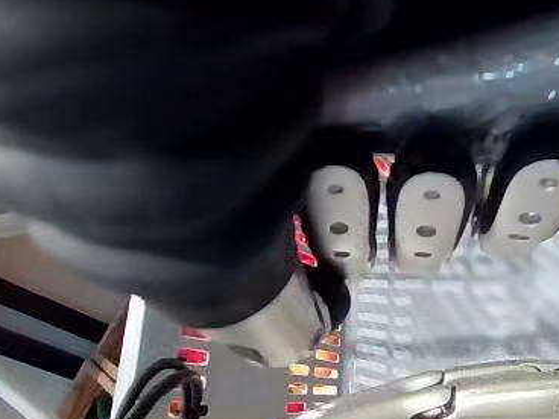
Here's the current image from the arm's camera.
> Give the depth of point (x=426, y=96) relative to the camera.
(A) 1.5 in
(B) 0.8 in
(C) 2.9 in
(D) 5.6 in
C
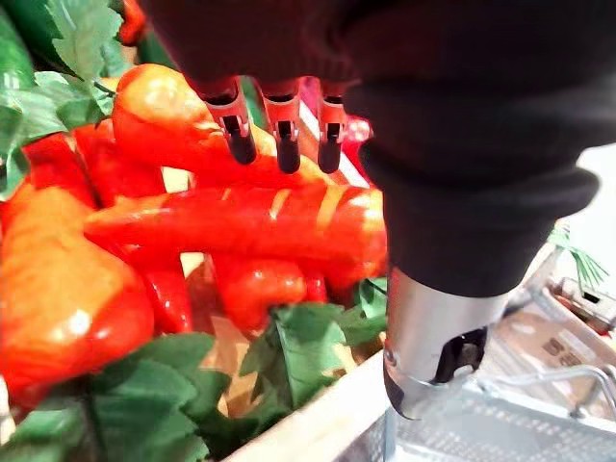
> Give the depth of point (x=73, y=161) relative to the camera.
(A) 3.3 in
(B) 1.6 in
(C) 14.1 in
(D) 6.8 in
D
